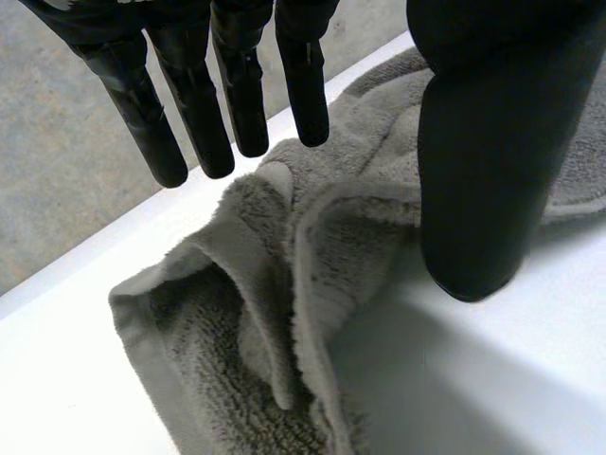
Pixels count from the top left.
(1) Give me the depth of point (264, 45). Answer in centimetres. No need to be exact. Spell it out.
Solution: sixty-five centimetres
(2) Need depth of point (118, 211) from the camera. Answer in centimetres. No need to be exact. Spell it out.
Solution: sixty-two centimetres
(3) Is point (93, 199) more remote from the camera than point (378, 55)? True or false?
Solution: false
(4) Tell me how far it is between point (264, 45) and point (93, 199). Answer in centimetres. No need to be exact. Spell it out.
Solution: thirty-nine centimetres
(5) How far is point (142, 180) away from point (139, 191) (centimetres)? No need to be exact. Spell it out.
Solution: two centimetres
